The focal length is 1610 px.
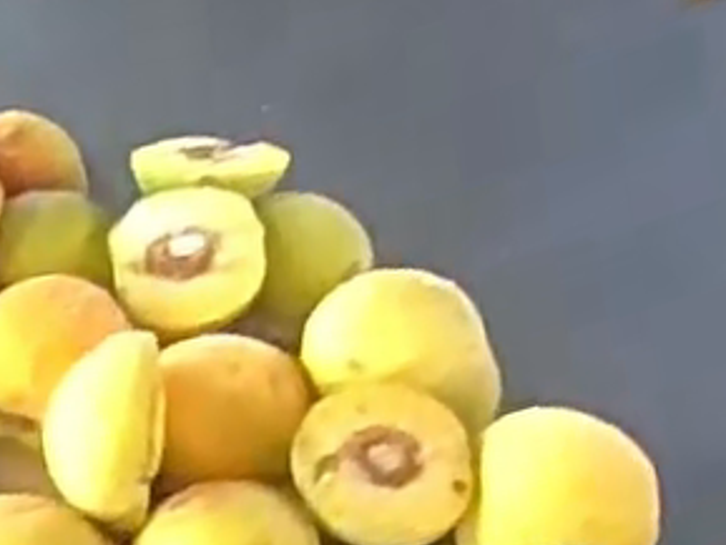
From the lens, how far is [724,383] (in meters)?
0.567

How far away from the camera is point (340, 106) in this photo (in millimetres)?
636

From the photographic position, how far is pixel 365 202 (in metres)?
0.612

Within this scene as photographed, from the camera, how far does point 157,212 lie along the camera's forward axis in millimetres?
564

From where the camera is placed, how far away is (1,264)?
564 mm

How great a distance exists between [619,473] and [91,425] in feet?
0.537

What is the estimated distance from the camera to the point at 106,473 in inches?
18.75

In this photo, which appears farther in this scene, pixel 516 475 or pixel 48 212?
pixel 48 212

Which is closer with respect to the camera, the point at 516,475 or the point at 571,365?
the point at 516,475

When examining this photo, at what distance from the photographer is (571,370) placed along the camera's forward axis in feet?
1.872

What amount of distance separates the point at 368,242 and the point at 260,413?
0.323 feet

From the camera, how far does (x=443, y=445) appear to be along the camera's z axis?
0.497m

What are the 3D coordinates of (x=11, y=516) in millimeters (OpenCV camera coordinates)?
(-103, 72, 470)

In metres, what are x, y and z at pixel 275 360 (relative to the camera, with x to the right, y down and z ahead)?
(-0.029, 0.029, 0.530)

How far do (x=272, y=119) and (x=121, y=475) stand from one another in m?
0.203

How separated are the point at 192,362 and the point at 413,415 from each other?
7.8cm

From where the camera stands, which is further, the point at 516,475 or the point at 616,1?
the point at 616,1

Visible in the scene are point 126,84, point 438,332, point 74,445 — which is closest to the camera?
point 74,445

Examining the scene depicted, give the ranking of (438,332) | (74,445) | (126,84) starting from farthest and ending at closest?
(126,84) > (438,332) > (74,445)

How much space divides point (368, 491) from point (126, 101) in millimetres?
236

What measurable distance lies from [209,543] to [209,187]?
153 millimetres

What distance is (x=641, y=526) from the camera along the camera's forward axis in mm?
496

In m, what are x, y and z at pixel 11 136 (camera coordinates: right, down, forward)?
(-0.130, -0.050, 0.602)
